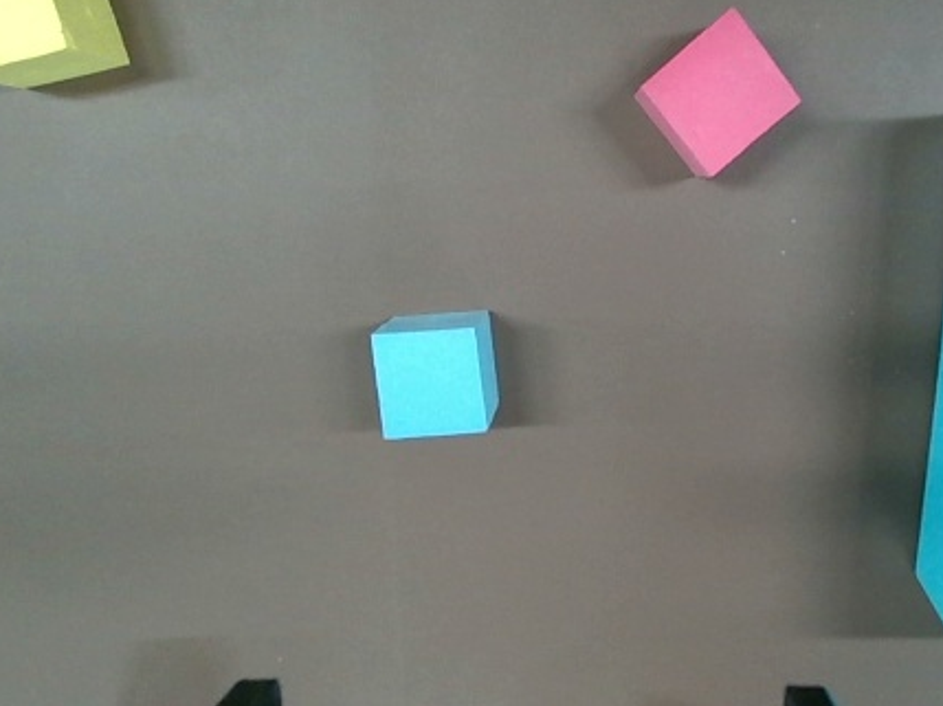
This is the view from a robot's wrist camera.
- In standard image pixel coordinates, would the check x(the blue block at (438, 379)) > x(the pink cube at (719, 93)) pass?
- No
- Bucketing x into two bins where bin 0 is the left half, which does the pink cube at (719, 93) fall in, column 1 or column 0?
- Column 1
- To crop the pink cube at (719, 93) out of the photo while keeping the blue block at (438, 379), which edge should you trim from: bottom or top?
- Top
